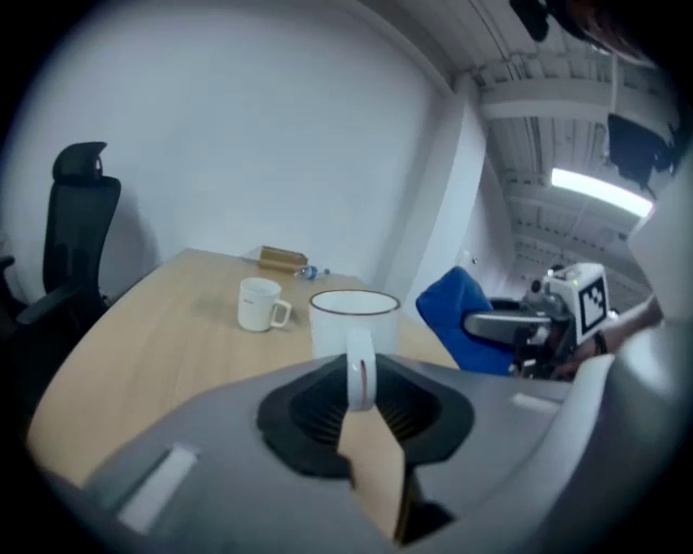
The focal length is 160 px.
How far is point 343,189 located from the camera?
0.886 meters

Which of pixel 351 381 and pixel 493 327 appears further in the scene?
pixel 493 327

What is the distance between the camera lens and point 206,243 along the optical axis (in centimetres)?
62.7

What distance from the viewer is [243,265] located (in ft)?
2.158

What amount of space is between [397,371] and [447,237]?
1.331m

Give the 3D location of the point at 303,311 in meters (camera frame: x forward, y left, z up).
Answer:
(0.499, 0.155, -0.116)

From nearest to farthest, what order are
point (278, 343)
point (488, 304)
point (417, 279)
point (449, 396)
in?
point (449, 396) → point (488, 304) → point (278, 343) → point (417, 279)

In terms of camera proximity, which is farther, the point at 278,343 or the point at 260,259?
the point at 260,259

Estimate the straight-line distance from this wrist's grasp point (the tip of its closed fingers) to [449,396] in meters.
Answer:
0.067

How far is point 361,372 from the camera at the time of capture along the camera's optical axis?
94 millimetres

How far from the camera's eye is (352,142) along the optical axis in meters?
0.793

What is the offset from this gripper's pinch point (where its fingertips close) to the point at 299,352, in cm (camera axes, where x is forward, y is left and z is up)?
(21.9, 12.4, -11.7)

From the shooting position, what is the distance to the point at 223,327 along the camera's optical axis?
0.299 m

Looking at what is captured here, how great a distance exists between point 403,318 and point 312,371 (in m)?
0.685

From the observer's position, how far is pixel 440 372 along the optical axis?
2.86 inches

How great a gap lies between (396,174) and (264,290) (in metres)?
1.121

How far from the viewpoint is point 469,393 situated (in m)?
0.048

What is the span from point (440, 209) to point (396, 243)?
0.406 m

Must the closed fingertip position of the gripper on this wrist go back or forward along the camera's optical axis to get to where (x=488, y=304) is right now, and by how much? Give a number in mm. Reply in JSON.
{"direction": "forward", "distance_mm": 52}

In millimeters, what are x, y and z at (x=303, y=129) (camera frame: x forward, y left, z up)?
(645, 246, 736)

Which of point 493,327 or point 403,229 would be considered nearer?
point 493,327

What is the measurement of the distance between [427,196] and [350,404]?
52.69 inches

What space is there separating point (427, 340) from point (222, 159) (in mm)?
1163

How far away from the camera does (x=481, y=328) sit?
0.474 feet

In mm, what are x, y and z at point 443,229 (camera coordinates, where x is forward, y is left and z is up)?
(1098, -671, 332)

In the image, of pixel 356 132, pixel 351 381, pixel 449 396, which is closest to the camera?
pixel 449 396

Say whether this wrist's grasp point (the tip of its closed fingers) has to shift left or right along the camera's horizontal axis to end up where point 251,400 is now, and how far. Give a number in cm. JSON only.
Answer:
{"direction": "left", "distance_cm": 4.7}
